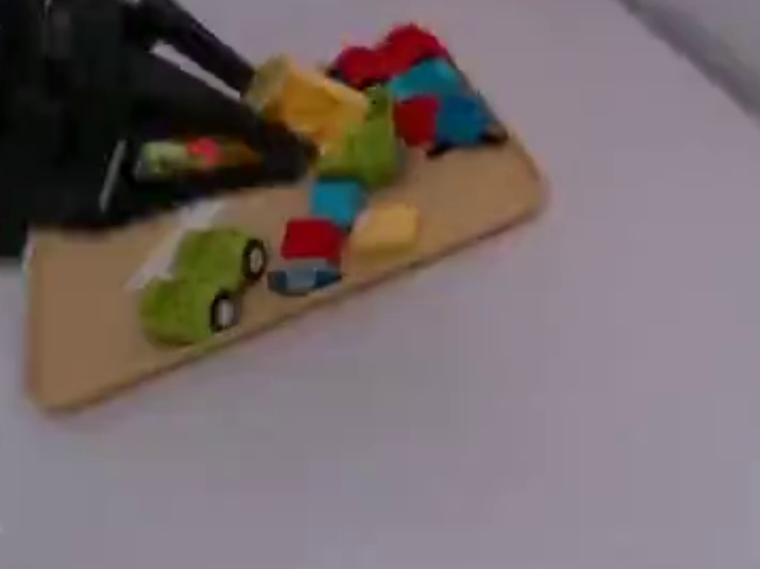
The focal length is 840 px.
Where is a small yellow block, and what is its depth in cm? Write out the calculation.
Location: (387, 228)
Edges: (355, 229), (417, 229)
Size in the image = 417 - 355 = 62 px
Real size ≈ 4.2 cm
Depth = focal length · real size / size in the image = 840 · 4.2 / 62 = 56.9 cm
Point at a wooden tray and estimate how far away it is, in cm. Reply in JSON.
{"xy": [90, 351], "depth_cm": 57.1}
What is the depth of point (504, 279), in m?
0.528
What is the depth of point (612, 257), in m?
0.518
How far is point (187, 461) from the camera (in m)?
0.486
